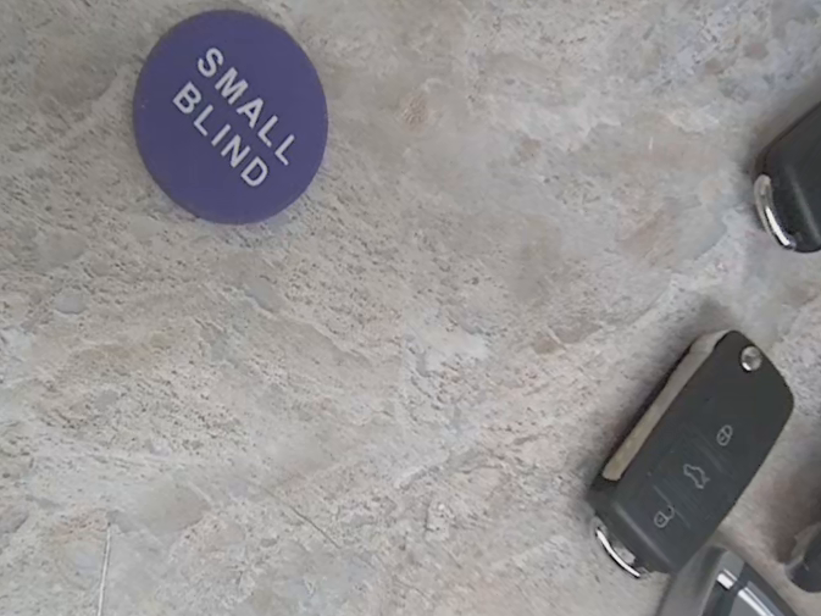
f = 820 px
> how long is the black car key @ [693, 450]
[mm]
66
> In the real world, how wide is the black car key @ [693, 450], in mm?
35
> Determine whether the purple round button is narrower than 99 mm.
Yes.
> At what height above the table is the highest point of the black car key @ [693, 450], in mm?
16
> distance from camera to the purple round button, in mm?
194
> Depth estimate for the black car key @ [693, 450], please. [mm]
217
